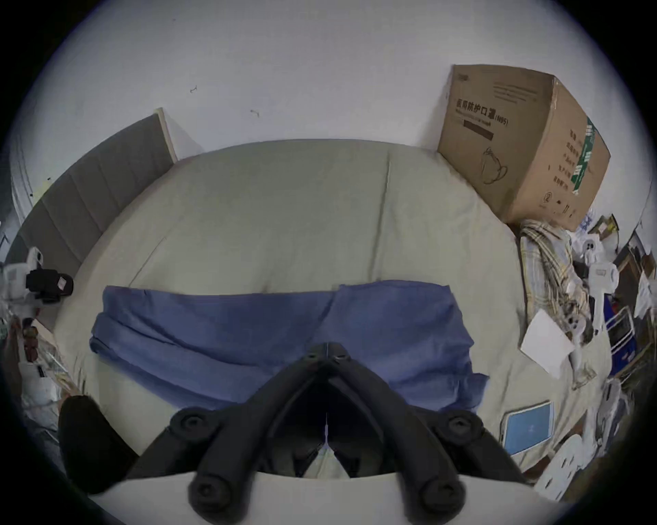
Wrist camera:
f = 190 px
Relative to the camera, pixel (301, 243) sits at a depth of 34 cm.
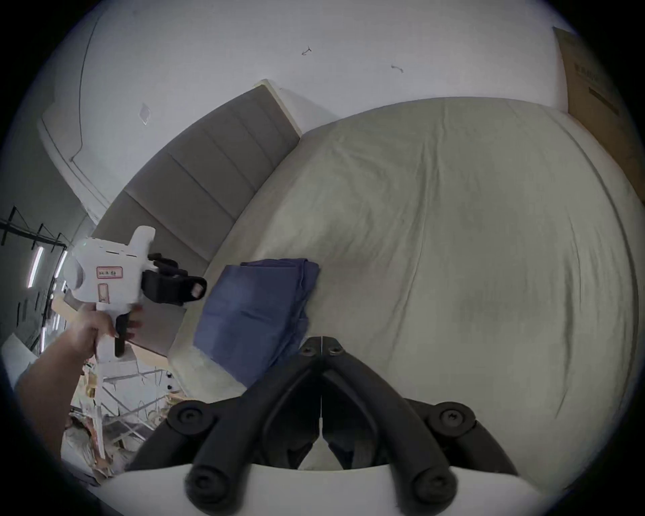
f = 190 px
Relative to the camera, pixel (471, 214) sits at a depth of 22 cm.
